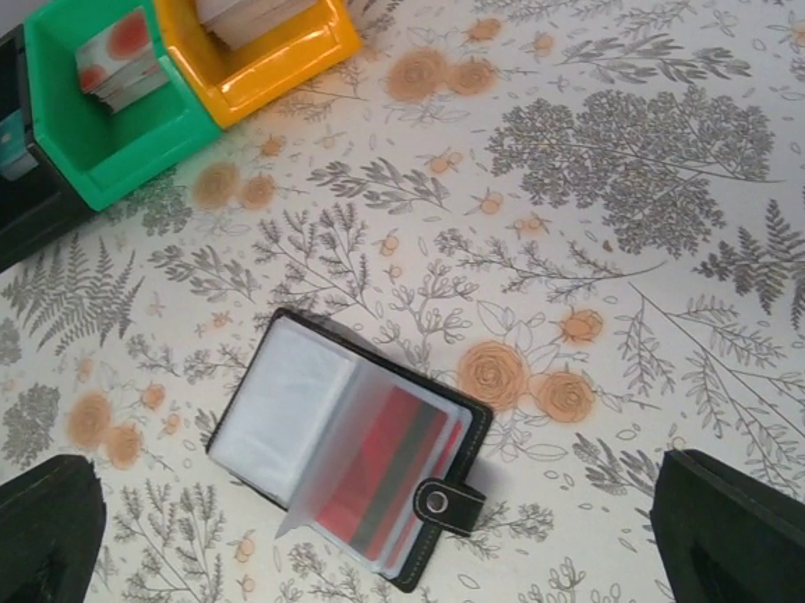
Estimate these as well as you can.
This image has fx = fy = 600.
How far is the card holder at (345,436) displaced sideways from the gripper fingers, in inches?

Should be 0.9 inches left.

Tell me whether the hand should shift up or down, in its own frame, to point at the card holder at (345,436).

Shift down.

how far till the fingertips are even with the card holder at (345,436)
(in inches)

That'd be 7.6 inches.

